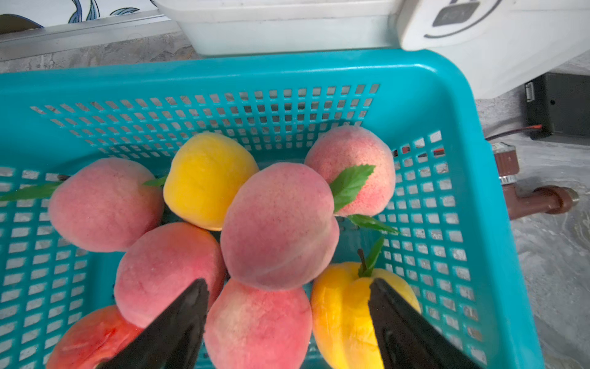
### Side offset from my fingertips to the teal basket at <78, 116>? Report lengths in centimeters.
15.9 centimetres left.

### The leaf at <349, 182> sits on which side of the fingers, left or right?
Right.

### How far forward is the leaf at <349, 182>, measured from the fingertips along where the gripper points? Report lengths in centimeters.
5.2 centimetres.

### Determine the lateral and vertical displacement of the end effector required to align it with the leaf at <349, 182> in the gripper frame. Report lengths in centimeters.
3.7 centimetres right / 2.5 centimetres up.

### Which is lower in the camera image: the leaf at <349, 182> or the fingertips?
The fingertips.

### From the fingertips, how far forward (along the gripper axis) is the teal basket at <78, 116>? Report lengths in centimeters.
9.5 centimetres.

